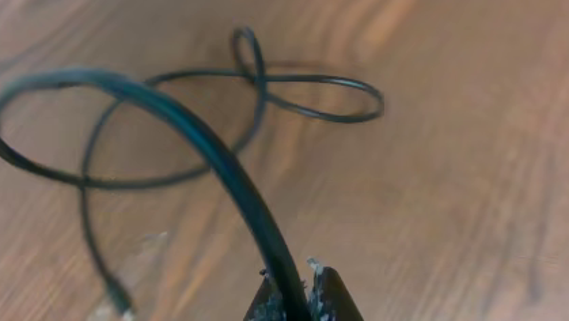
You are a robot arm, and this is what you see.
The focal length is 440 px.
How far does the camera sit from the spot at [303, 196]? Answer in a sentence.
Its depth is about 31.0 centimetres.

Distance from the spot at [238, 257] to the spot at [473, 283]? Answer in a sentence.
I'd say 15.5 centimetres.

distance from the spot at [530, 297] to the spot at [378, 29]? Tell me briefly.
Straight line: 21.1 centimetres.

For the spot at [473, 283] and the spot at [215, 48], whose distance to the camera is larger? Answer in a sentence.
The more distant is the spot at [215, 48].

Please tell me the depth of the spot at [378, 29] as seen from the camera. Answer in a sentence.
Its depth is about 33.3 centimetres.

